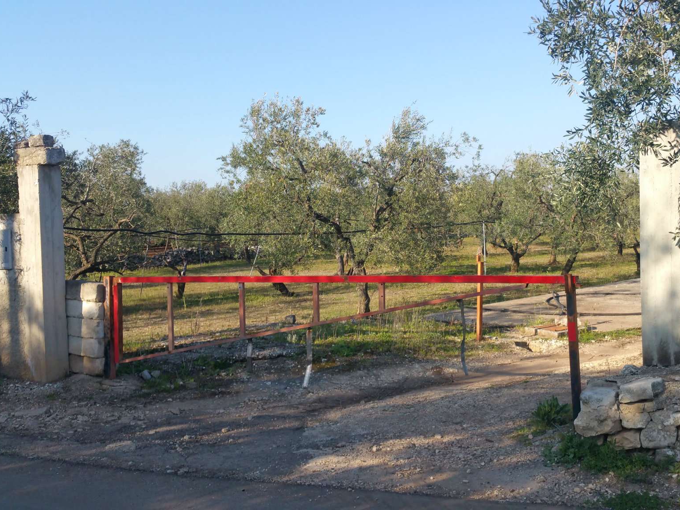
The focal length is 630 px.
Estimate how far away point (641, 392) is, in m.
5.047
